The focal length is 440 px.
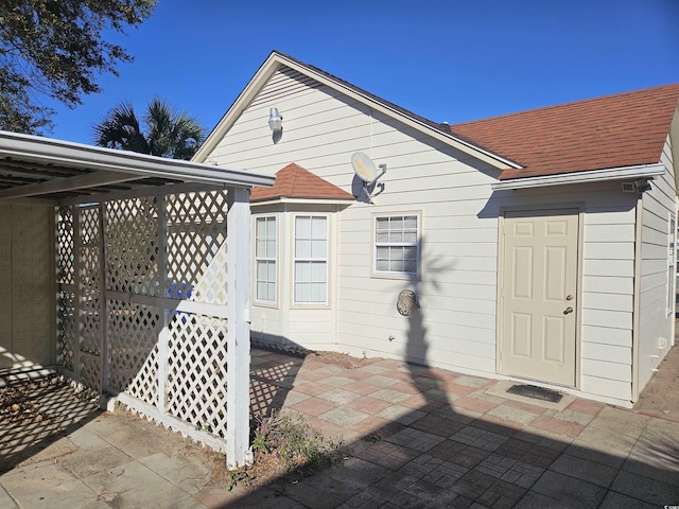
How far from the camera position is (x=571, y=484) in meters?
3.35

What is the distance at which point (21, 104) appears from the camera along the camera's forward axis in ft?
30.7

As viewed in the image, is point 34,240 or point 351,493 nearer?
point 351,493

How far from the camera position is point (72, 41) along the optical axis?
823 centimetres

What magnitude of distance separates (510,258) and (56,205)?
234 inches

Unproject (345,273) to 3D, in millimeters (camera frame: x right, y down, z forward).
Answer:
(104, 332, 7812)

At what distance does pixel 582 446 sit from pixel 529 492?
1.12m

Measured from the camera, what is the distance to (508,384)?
19.0 ft

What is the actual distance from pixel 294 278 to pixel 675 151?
672cm

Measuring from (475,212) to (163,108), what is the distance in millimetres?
10645

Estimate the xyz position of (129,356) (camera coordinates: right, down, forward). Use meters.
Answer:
(-2.27, 1.11, 4.73)

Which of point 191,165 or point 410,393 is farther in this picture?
point 410,393

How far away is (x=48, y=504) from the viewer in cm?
301

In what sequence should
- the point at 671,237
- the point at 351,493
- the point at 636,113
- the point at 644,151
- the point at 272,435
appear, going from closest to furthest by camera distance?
the point at 351,493, the point at 272,435, the point at 644,151, the point at 636,113, the point at 671,237

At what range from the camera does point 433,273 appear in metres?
6.65

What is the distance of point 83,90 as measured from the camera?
8984 mm

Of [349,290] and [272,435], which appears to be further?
[349,290]

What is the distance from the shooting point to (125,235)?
4676mm

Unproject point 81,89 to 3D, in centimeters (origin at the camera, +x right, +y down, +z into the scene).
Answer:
(-529, -338, 895)

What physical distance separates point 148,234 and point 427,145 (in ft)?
14.0

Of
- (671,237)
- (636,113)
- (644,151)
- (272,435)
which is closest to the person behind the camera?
(272,435)

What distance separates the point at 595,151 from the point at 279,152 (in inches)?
226

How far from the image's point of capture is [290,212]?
25.7ft
